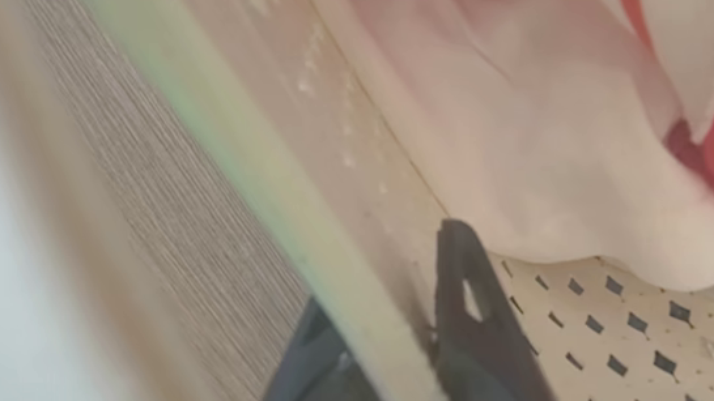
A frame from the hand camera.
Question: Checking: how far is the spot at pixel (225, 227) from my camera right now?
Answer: about 418 mm

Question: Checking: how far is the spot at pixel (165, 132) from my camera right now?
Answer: about 387 mm

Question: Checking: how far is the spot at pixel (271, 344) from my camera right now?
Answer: about 452 mm

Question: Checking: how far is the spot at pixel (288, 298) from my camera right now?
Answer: about 430 mm

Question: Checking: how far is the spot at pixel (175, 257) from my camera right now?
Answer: about 427 mm

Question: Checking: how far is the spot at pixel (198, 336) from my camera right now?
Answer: about 449 mm

